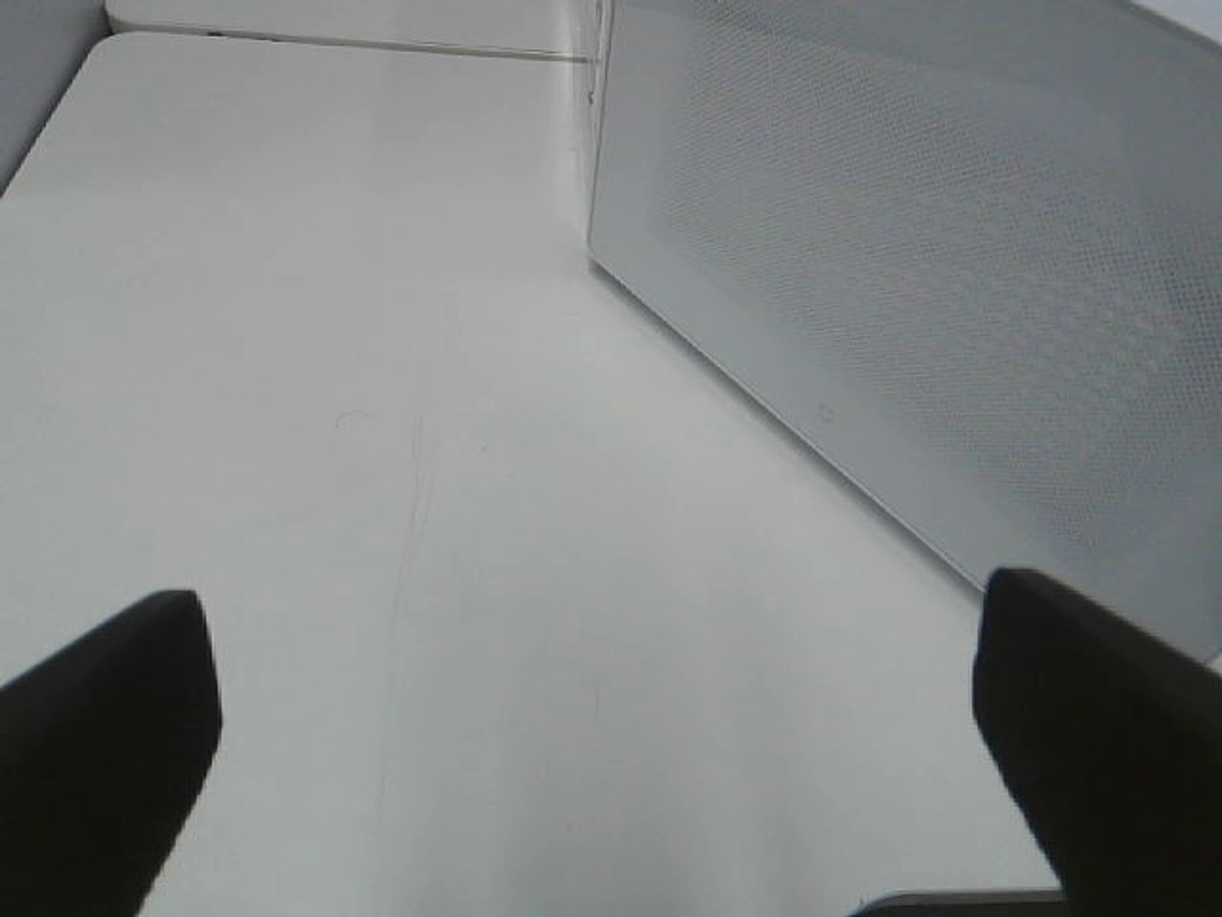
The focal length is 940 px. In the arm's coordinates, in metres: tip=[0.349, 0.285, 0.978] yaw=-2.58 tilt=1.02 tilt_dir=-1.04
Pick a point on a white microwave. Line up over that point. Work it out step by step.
White microwave: pixel (930, 218)
Where the gripper would land: below the image
Error right in the image: about 0.130 m
Error up in the image: about 0.230 m
Image right, in the arm's axes = (cos(yaw), sin(yaw)) = (cos(-2.58), sin(-2.58)) = (-0.846, -0.533)
Image up, in the arm's axes = (-sin(yaw), cos(yaw)) = (0.533, -0.846)
Move = error right * image right + error up * image up = 0.130 * (-0.846, -0.533) + 0.230 * (0.533, -0.846) = (0.013, -0.264) m
Target = tip + move = (0.349, 0.285) + (0.013, -0.264) = (0.362, 0.021) m
Distance to move = sqrt(0.013^2 + (-0.264)^2) = 0.264 m
Lined up before moving (within 0.02 m)? 0.264 >= 0.02, so no
